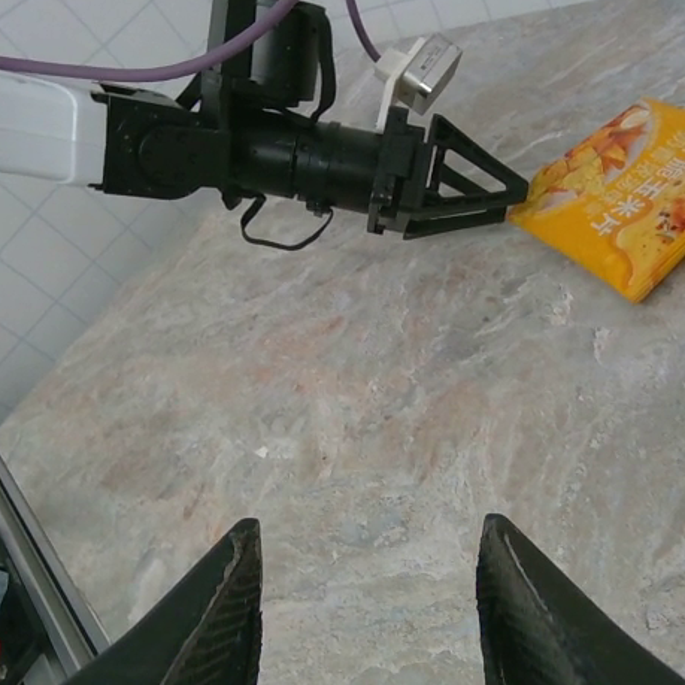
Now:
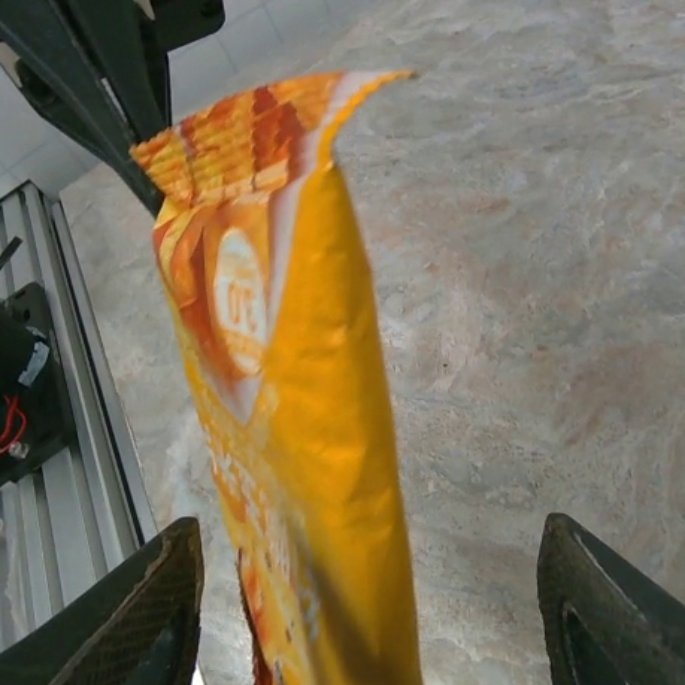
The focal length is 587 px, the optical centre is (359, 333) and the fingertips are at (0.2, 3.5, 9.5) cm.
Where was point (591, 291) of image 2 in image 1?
[411, 363]
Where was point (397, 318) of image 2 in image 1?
[282, 436]
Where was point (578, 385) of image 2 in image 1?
[418, 435]
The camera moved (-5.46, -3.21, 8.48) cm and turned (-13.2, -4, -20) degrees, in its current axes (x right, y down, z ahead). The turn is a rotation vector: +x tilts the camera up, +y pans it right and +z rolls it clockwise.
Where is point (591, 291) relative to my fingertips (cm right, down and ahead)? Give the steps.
In image 1: (411, 363)
Lens distortion: small
With the camera's turn undone = (411, 363) rotated by (13.2, 4, 20) degrees = (463, 253)
Parallax in x = 463 - 591 = -128 px
Pixels from centre = 463 - 359 = 104 px
Depth = (focal length * move right - pixels from centre * move ahead) / parallax = (587 * (-5.46) - 104 * 8.48) / (-128) = (-3205.02 - 881.92) / (-128) = -4086.94 / (-128) = 31.9 cm
Right of the camera ≈ 12.8 cm
Down from the camera ≈ -2.3 cm
From the fingertips = (right, down, depth) - fingertips = (12.8, -2.3, 31.9) - (0.2, 3.5, 9.5) = (12.6, -5.8, 22.4) cm
Between the fingers? no
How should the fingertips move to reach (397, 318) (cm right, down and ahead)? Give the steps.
In image 1: (282, 436)
Lens distortion: small
With the camera's turn undone = (282, 436) rotated by (13.2, 4, 20) degrees = (316, 277)
Parallax in x = 316 - 397 = -81 px
Pixels from centre = 316 - 359 = -43 px
Depth = (focal length * move right - pixels from centre * move ahead) / parallax = (587 * (-5.46) - (-43) * 8.48) / (-81) = (-3205.02 - (-364.64)) / (-81) = -2840.38 / (-81) = 35.1 cm
Right of the camera = (x - centre x) * depth / focal length = (397 - 359) * 35.1 / 587 = 2.3 cm
Down from the camera = (y - centre y) * depth / focal length = (318 - 333) * 35.1 / 587 = -0.9 cm
From the fingertips = (right, down, depth) - fingertips = (2.3, -0.9, 35.1) - (0.2, 3.5, 9.5) = (2.1, -4.4, 25.6) cm
Between the fingers? no
